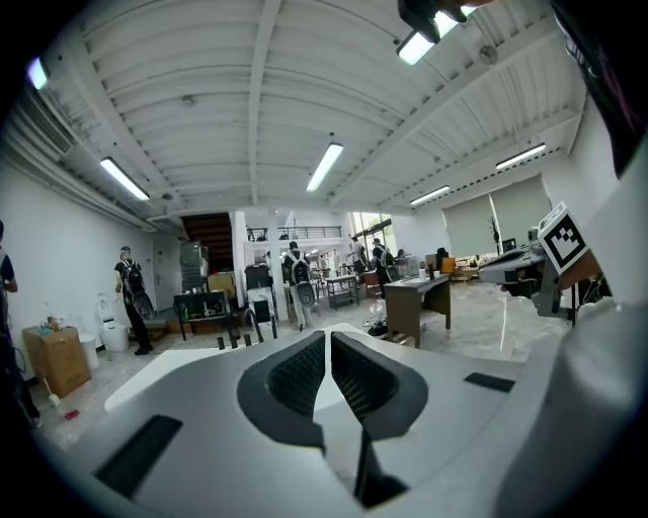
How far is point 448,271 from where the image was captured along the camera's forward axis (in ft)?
13.474

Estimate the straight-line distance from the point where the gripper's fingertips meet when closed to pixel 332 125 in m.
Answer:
2.325

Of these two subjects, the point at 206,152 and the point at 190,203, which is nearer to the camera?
the point at 206,152

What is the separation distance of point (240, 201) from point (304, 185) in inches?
57.05

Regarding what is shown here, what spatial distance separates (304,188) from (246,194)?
129.4 cm

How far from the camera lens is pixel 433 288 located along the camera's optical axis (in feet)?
5.997

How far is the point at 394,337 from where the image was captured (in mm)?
1788

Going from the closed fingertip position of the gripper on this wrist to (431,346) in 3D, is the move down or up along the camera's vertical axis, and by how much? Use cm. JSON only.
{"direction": "down", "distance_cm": 93.3}

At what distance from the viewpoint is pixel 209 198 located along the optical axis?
8.911 ft

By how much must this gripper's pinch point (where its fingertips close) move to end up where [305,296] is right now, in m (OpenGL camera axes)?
(-0.376, -0.632, -2.503)

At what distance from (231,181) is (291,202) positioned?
58.74 inches

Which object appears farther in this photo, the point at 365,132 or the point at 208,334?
the point at 208,334

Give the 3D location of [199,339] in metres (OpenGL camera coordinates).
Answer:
(-2.382, -1.544, -2.200)

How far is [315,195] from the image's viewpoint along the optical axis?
3.676 meters

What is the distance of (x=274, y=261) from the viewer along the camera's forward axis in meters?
3.238

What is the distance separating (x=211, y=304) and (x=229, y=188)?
8.091ft

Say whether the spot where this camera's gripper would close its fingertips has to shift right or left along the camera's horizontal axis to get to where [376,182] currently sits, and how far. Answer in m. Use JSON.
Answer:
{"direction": "right", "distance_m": 1.144}

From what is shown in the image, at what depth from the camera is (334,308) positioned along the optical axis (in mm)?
3643

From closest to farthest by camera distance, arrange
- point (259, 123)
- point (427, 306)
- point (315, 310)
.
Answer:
point (259, 123) → point (427, 306) → point (315, 310)

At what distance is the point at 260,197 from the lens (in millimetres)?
3206

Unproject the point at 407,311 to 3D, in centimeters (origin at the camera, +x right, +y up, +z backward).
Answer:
(85.3, -56.2, -145.5)

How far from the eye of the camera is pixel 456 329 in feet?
5.029

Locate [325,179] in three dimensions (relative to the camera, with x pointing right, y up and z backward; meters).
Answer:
(-0.017, 1.628, -2.975)

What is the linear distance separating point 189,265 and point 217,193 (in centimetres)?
168.5

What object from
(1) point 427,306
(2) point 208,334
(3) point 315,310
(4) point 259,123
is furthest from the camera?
(3) point 315,310

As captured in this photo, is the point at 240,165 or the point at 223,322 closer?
the point at 240,165

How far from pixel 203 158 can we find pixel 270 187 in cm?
146.7
